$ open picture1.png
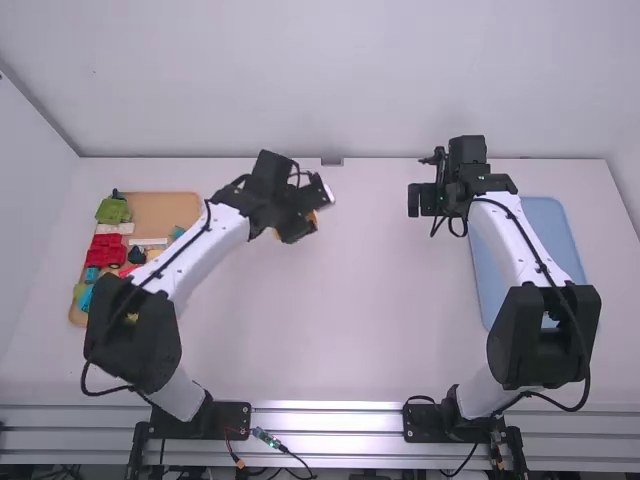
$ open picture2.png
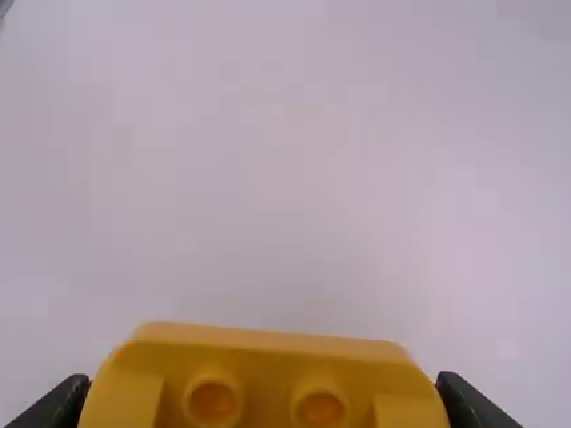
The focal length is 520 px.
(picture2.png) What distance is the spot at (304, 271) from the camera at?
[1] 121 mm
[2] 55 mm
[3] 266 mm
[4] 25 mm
[3]
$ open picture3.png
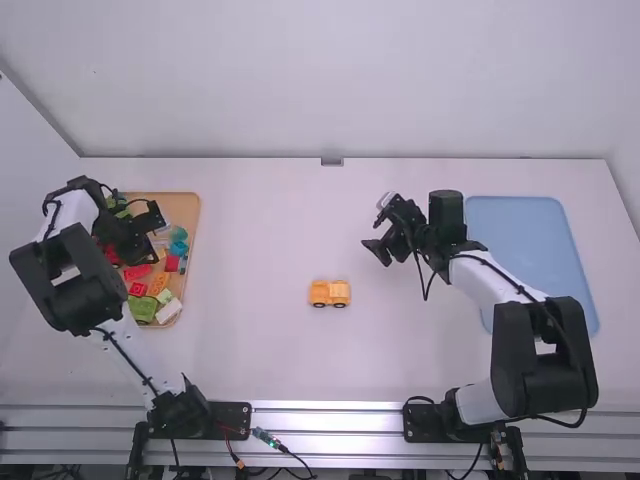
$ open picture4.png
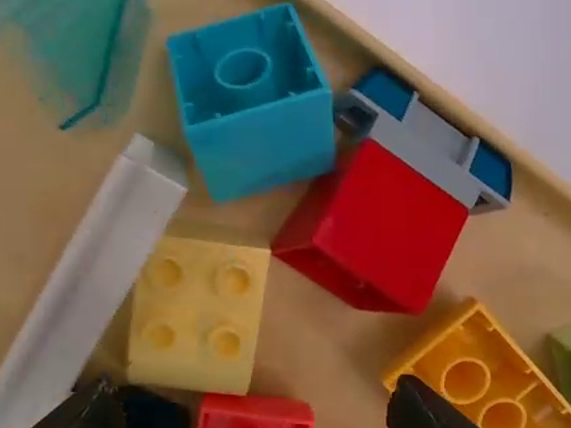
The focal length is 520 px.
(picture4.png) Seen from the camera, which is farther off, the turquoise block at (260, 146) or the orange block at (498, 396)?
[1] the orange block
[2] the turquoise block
[1]
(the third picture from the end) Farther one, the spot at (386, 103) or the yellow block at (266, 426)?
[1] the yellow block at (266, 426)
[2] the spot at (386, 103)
[2]
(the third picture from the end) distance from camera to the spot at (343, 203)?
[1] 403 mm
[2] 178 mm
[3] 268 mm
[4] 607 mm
[3]
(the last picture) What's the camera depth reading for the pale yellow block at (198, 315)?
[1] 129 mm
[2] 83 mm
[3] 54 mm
[1]
